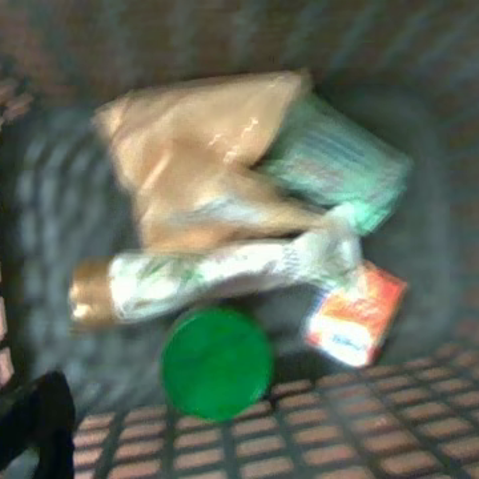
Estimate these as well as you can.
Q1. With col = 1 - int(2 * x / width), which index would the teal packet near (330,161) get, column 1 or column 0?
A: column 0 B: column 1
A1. A

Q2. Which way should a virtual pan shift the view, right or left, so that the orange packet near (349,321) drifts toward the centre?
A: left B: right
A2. B

